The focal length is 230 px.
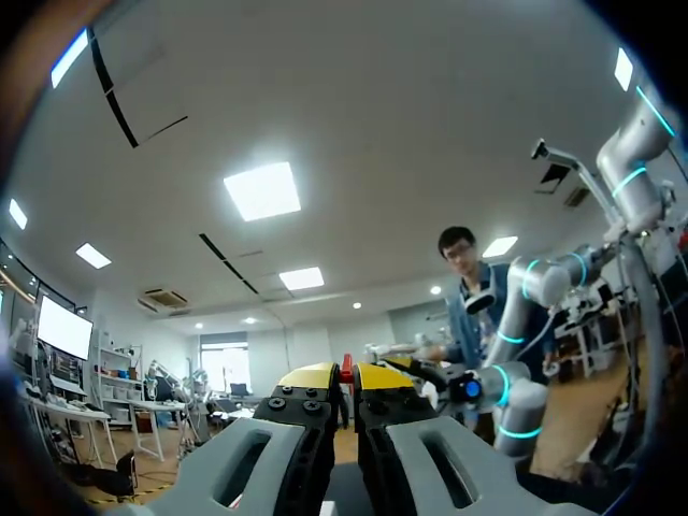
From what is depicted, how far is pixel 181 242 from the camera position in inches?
82.10

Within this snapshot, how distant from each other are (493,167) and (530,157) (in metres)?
0.596

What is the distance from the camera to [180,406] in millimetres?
1937

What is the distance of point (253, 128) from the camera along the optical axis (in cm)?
129.5

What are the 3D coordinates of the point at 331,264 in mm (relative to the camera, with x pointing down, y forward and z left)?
(-11, 3279, 251)

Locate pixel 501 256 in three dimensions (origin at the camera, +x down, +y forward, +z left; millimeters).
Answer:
(-206, 4190, -3337)

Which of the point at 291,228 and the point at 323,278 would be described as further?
the point at 323,278

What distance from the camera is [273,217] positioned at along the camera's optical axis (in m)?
2.179

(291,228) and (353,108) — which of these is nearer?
(353,108)

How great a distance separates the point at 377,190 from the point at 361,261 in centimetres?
138.7

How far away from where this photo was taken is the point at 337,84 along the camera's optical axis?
3.731 feet

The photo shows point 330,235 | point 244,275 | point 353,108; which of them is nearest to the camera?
point 353,108

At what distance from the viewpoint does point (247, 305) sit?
390.5cm

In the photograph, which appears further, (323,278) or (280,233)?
(323,278)

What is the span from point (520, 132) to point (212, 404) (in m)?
5.062

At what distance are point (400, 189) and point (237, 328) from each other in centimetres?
466.8

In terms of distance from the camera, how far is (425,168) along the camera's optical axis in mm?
1948

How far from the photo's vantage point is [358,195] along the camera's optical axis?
2153 mm

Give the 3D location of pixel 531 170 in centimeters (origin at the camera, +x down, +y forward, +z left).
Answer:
(-121.6, 201.0, -232.3)

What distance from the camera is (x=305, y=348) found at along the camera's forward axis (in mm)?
4998

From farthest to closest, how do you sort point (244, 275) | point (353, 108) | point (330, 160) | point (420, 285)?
point (420, 285), point (244, 275), point (330, 160), point (353, 108)

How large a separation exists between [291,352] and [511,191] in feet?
17.394

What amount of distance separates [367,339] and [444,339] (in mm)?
3001
